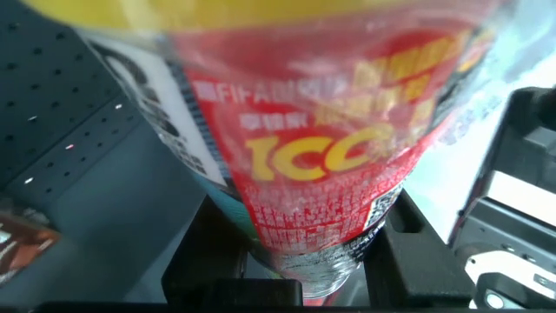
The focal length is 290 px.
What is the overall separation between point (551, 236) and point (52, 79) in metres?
0.622

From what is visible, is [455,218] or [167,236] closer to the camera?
[167,236]

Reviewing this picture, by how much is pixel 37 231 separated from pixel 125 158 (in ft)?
0.377

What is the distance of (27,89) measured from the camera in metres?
0.264

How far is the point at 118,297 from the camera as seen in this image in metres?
0.274

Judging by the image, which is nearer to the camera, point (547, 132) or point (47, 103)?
point (47, 103)

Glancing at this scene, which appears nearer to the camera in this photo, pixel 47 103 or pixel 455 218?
pixel 47 103

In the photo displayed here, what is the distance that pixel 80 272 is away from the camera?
289mm

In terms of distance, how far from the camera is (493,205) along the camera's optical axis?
400 mm

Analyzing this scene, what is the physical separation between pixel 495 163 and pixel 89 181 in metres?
0.570

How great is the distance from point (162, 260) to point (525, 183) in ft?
1.632

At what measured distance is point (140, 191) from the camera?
1.080ft

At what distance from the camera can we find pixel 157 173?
0.341 metres

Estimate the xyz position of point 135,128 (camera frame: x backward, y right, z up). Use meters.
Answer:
(-0.379, -0.191, 0.045)

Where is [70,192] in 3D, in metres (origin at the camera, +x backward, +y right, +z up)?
(-0.334, -0.246, -0.037)

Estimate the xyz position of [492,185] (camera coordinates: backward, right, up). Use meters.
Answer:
(-0.411, 0.314, -0.035)

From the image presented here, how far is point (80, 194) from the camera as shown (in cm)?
33.3

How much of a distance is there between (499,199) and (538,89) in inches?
8.96

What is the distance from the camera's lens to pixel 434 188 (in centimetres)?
45.5

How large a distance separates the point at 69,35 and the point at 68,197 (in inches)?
7.14

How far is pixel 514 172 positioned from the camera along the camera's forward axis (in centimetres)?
41.9
